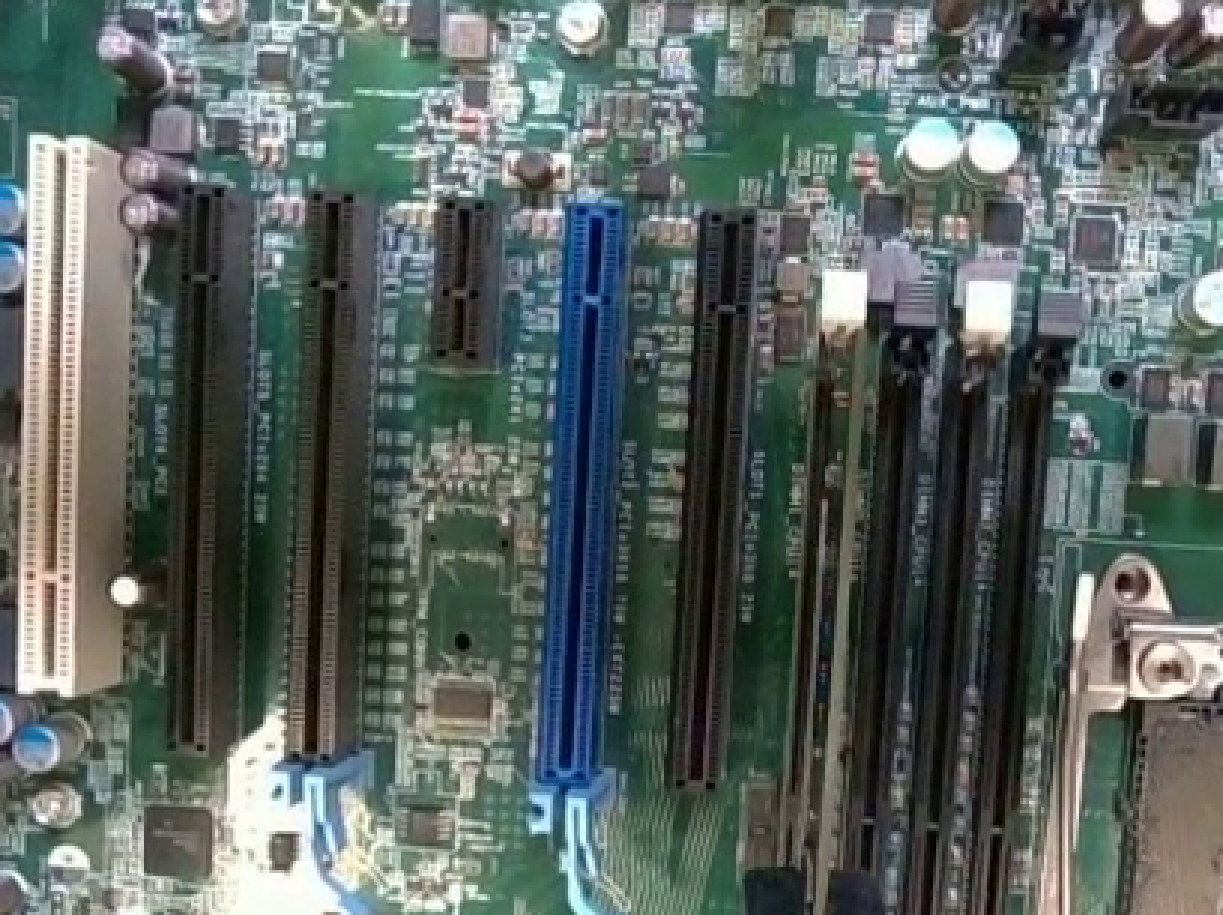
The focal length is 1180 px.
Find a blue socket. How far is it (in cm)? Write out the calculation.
Location: (575, 500)
Edge pixels: (577, 204), (577, 913)
Size in the image = 913 - 204 = 709 px
Physical size: about 10.8 cm
Distance = focal length * physical size / size in the image = 1180 * 10.8 / 709 = 18.0 cm
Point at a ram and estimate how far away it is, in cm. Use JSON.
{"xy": [823, 620], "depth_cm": 18.9}
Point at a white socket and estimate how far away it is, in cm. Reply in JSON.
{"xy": [64, 411], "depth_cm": 17.7}
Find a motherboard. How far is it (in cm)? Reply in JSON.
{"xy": [453, 710], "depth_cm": 19.4}
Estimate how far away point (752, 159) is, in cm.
18.5
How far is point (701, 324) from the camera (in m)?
0.18
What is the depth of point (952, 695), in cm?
18.7
